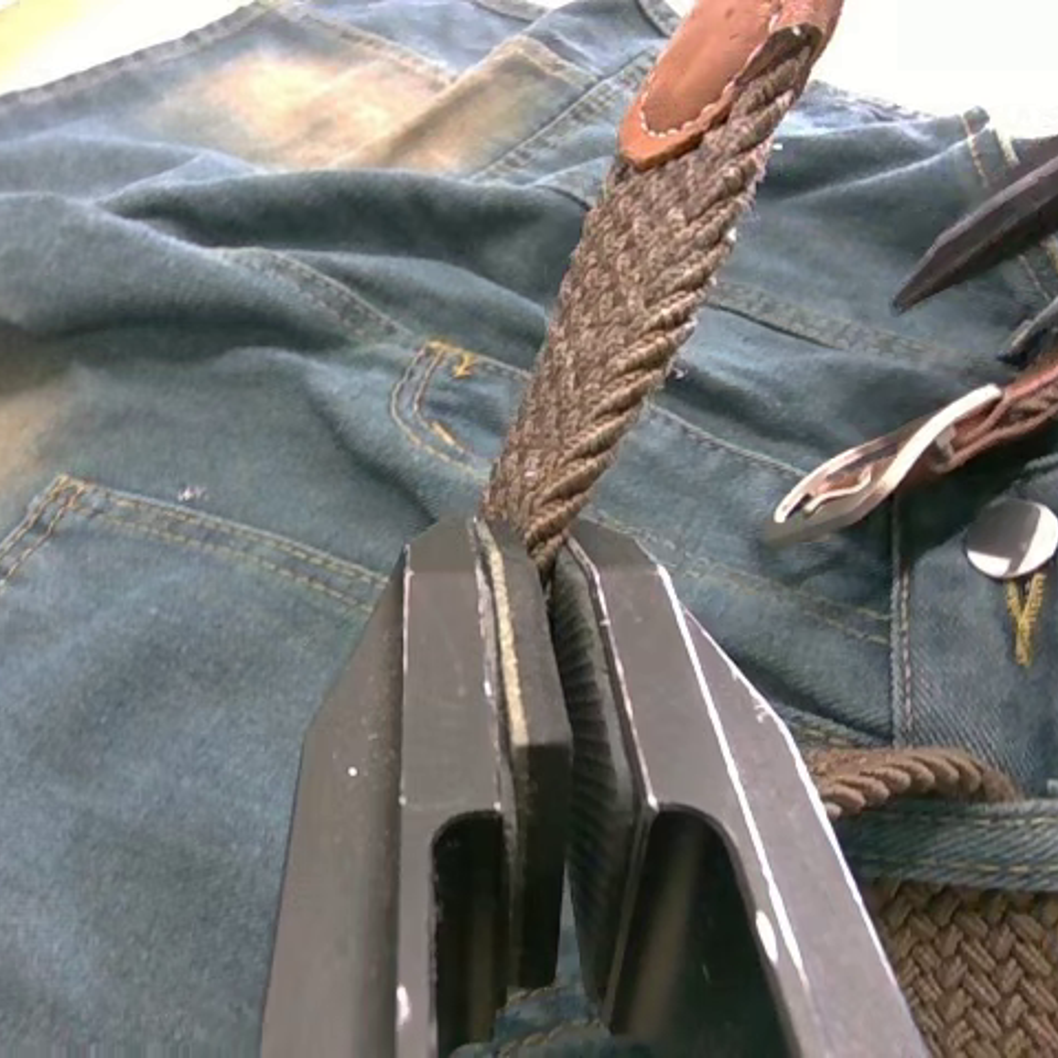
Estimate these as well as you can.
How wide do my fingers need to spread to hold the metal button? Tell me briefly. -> About 0.018 m.
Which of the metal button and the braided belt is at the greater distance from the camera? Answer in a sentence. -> The farther one is the metal button.
